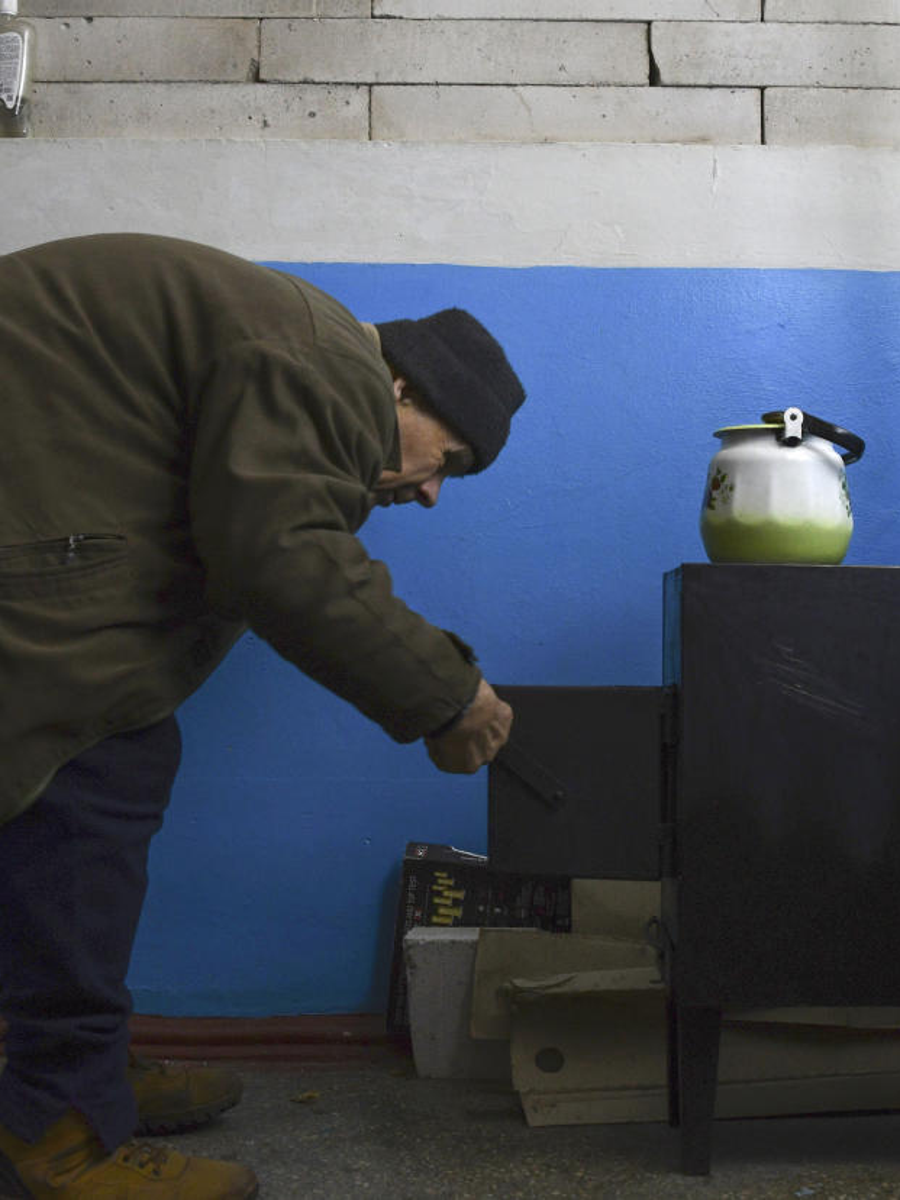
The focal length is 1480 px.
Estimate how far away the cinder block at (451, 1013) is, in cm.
223.6
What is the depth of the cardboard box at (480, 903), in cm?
236.5
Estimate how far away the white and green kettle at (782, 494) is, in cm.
202.3
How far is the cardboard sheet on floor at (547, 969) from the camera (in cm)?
217.8
